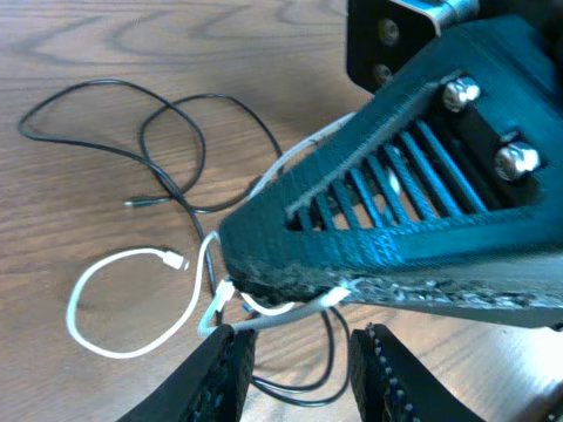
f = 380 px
Less than 20 centimeters from the camera: is that where the surface at (5, 284) is?
A. Yes
B. No
-> B
Guess how far the surface at (313, 204) is from the lens.
A. 8.7 centimeters
B. 5.2 centimeters
-> A
closer to camera: the surface at (292, 195) or the surface at (87, 390)?
A. the surface at (87, 390)
B. the surface at (292, 195)
-> B
Determine whether the surface at (109, 53) is positioned at a distance of less than 20 centimeters from the camera.
A. Yes
B. No
-> B
